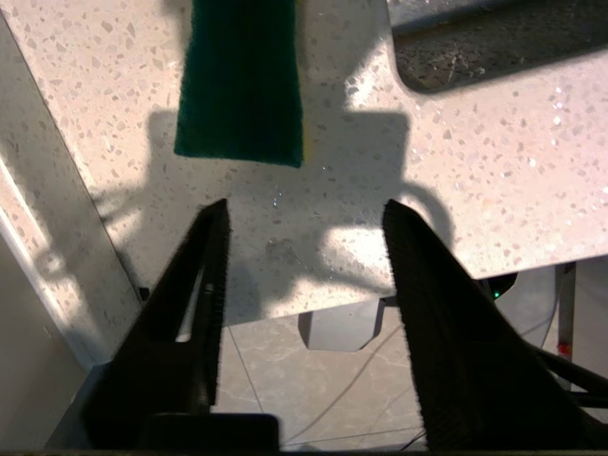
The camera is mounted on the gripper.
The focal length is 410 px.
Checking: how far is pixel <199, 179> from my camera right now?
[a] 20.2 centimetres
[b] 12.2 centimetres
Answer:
[a] 20.2 centimetres
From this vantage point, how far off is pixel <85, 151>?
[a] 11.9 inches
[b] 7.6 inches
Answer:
[b] 7.6 inches
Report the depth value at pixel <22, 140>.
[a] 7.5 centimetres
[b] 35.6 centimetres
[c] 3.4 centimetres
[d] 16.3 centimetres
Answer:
[d] 16.3 centimetres
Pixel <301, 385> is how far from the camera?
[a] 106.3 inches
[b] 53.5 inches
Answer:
[b] 53.5 inches
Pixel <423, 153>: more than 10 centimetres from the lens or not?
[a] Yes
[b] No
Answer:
[a] Yes
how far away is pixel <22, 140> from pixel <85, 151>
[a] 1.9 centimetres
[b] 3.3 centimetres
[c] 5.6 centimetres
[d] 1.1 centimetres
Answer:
[b] 3.3 centimetres
